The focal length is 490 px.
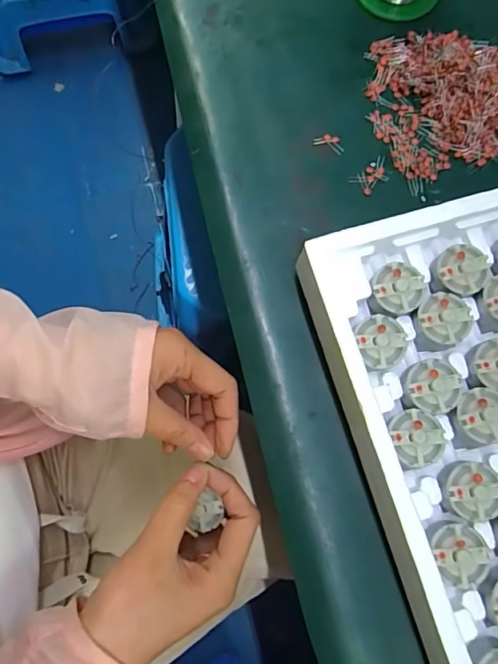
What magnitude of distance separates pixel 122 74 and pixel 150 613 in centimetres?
122.6

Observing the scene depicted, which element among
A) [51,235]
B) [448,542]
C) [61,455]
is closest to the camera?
[448,542]

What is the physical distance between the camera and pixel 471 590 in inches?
10.38

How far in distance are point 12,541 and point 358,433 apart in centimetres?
25.2

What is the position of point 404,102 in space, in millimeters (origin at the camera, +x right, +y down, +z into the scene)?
(116, -170, 365)

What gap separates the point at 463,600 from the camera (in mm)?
261

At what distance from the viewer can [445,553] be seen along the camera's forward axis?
257 millimetres

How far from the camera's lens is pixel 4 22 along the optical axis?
3.621 ft

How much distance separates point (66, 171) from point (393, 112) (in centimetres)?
99.9

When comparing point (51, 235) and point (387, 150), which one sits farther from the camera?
point (51, 235)

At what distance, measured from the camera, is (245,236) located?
0.337m

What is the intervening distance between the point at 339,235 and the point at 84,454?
28.5cm

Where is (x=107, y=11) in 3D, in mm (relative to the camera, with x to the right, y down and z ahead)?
(-319, -723, 1107)

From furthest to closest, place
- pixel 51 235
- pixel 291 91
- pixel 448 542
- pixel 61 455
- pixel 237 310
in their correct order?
pixel 51 235
pixel 61 455
pixel 291 91
pixel 237 310
pixel 448 542

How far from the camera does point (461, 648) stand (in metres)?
0.244

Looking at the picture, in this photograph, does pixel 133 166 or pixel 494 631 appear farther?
pixel 133 166

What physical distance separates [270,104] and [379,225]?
5.69 inches

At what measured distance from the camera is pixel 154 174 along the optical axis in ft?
3.835

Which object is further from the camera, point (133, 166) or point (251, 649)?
point (133, 166)

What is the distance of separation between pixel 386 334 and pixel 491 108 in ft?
0.665

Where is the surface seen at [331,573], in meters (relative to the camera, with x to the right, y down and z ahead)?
(0.049, 0.143, 0.291)

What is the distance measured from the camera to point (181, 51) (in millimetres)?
371

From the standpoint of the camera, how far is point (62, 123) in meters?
1.188
